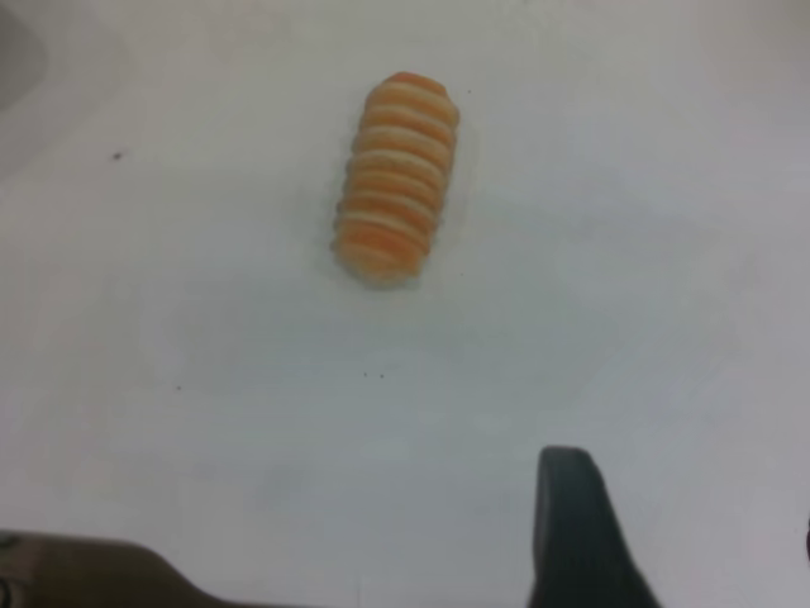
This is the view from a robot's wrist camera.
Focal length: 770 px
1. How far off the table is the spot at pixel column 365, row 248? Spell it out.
Four centimetres
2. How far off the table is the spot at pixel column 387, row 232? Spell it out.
Four centimetres
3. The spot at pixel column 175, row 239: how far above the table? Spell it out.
Zero centimetres
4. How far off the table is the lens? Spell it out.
Forty-two centimetres
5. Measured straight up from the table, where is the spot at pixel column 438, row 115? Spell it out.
Four centimetres
